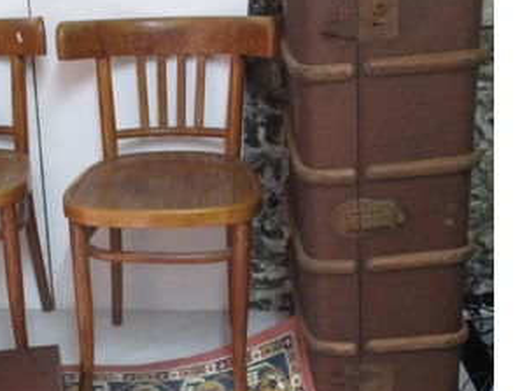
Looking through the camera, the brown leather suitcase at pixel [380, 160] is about 7 feet away.
